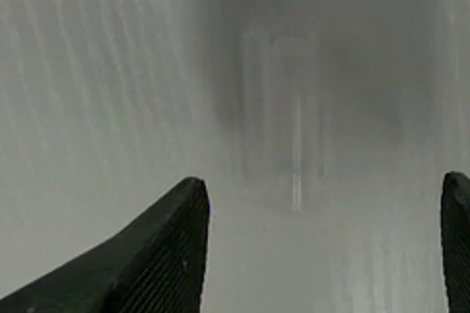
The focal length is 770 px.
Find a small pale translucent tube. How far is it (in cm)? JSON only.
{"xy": [284, 170], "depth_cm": 16.6}
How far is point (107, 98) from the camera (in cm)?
16.0
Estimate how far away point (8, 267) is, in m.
0.191
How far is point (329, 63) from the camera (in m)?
0.151
